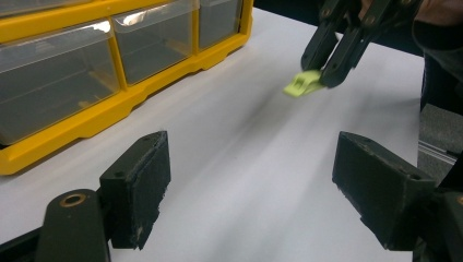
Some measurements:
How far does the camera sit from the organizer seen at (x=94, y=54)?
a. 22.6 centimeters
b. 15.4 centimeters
a
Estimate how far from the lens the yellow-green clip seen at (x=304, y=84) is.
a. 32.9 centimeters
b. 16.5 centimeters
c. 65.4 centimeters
b
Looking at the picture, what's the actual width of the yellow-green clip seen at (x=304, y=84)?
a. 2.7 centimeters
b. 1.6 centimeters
b
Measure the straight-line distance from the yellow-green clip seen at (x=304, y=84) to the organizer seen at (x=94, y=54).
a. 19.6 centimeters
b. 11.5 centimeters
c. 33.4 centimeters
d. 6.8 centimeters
a
